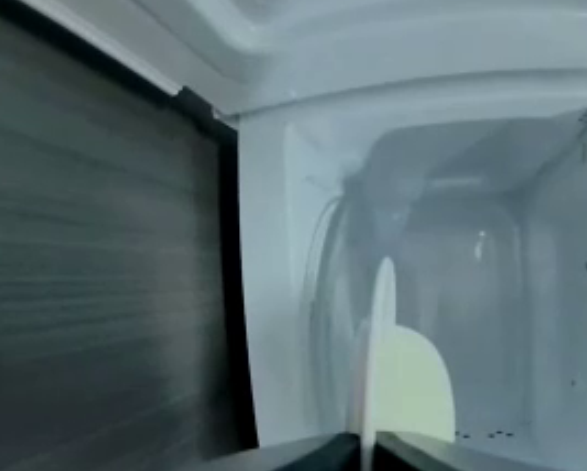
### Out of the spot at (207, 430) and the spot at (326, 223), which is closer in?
The spot at (207, 430).

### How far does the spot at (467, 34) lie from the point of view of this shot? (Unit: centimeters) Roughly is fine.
11 centimetres.

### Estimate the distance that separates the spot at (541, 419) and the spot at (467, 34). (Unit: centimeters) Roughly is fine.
38 centimetres.

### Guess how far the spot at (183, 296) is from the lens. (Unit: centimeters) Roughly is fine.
16 centimetres.

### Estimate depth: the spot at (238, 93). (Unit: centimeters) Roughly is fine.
15 centimetres.

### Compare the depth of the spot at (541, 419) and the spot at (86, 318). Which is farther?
The spot at (541, 419).

